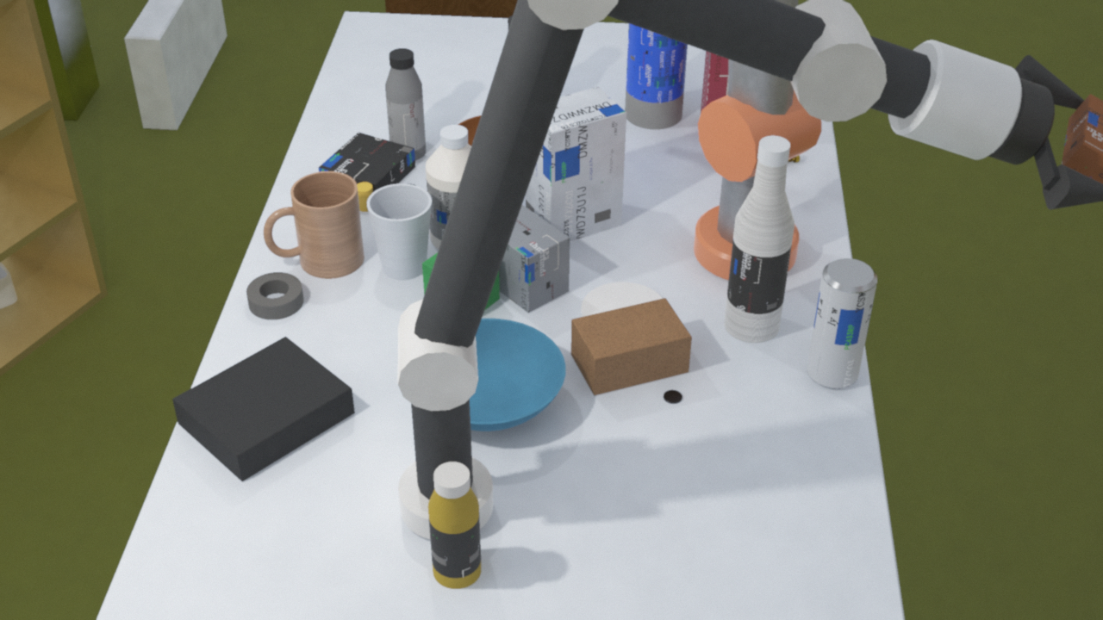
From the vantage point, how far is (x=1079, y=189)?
1031 millimetres

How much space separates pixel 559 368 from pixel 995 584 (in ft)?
3.78

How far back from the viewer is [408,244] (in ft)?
5.00

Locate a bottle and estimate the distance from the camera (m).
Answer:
[454, 528], 1.174 m

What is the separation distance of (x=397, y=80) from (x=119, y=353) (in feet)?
3.97

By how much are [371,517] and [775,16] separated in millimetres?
596

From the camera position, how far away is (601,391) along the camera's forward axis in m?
1.42

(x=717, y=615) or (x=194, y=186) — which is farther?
(x=194, y=186)

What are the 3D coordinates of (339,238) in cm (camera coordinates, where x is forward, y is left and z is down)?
(153.3, 23.3, -7.8)

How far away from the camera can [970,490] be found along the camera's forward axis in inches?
93.87

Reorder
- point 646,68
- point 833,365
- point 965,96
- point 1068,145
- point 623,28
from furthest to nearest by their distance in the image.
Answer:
1. point 623,28
2. point 646,68
3. point 833,365
4. point 1068,145
5. point 965,96

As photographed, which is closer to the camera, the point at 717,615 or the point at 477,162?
the point at 477,162

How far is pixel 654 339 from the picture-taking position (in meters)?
1.41

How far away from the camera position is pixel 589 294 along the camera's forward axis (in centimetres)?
153.9

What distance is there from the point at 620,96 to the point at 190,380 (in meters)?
1.13

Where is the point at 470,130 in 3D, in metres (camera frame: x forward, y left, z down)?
(1.756, 0.103, -0.226)

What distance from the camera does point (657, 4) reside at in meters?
0.96

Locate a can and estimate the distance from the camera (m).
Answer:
[841, 323], 1.368 m

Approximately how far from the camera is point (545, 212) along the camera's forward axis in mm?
1593
